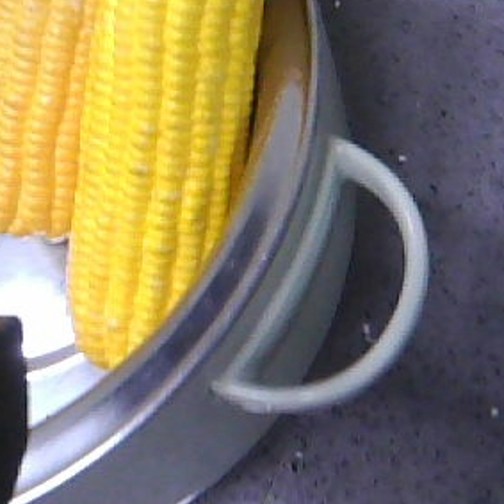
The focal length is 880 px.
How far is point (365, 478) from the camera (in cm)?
31.5
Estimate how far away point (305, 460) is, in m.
0.320
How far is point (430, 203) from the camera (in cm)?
35.3
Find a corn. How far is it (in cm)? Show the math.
Position in the image: (166, 109)
Endpoints: (92, 54), (251, 75)
Span in the image = √((251 − 92)² + (75 − 54)²) = 160 px
Real span ≈ 4.2 cm
Depth = focal length × real span ÷ span in the image = 880 × 4.2 ÷ 160 = 23.1 cm
